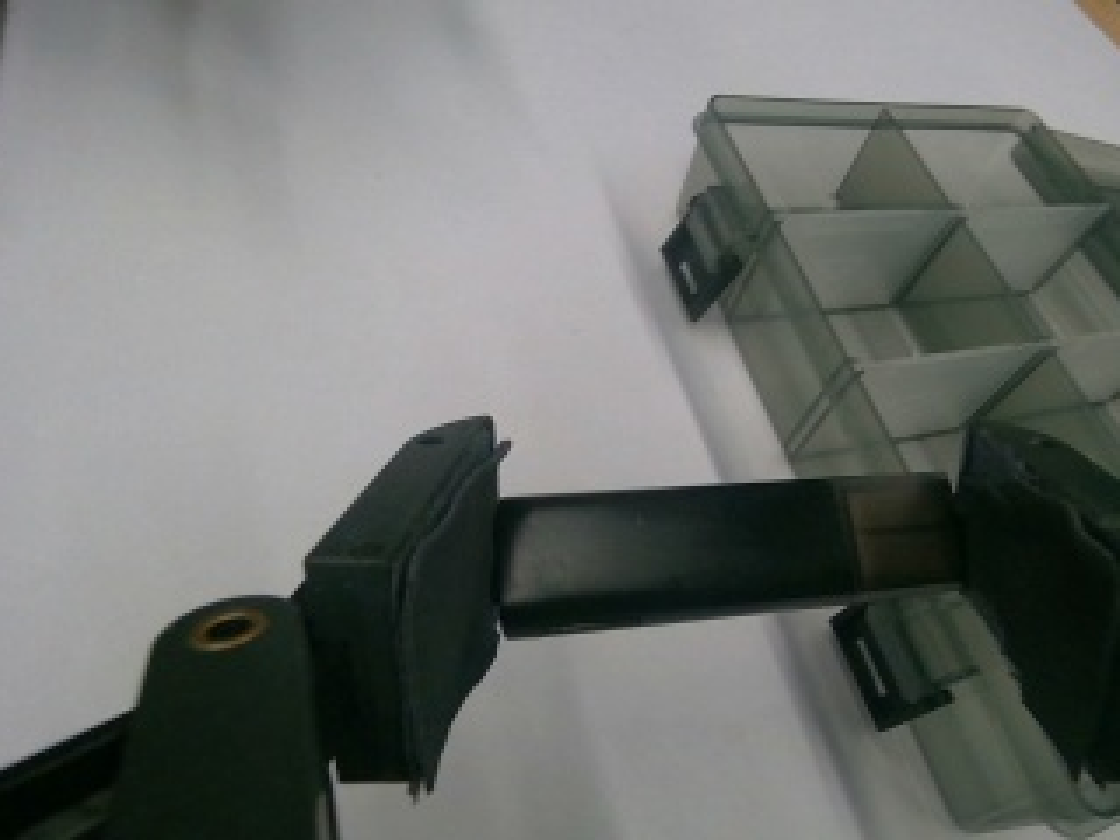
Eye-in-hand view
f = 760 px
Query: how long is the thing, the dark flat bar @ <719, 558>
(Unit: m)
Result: 0.051 meters.
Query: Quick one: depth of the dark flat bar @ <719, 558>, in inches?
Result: 3.3 inches.
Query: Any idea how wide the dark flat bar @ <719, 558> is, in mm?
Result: 14 millimeters.
